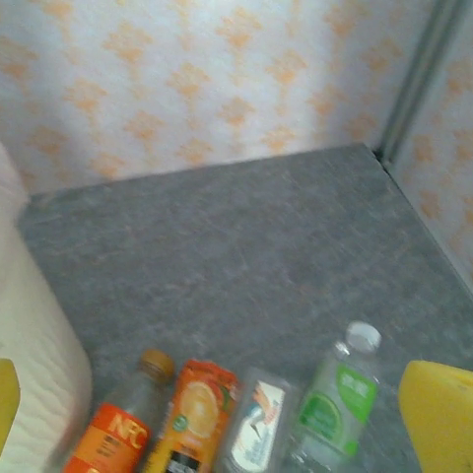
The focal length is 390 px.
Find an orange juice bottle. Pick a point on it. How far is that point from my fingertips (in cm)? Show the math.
Where the fingertips would meet: pixel (209, 378), depth: about 9.3 cm
Orange juice bottle: pixel (112, 443), depth: about 34.9 cm
Forward = object depth - fingertip depth = 34.9 - 9.3 = 25.6 cm
Right of the fingertips: about -8.7 cm
Down from the fingertips: about 15.7 cm
Total distance = sqrt(forward^2 + right^2 + down^2) = sqrt(25.6^2 + (-8.7)^2 + 15.7^2) = 31.3 cm
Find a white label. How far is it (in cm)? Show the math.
Location: (250, 452)
Edges: (242, 422), (275, 432)
Size in pixels = sqrt((275 - 242)^2 + (432 - 422)^2) = 34 px
Actual size: about 3.1 cm
Depth = focal length * actual size / size in pixels = 390 * 3.1 / 34 = 35.6 cm
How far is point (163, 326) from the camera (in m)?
0.482
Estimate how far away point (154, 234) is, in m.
0.573
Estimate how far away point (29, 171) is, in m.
0.599
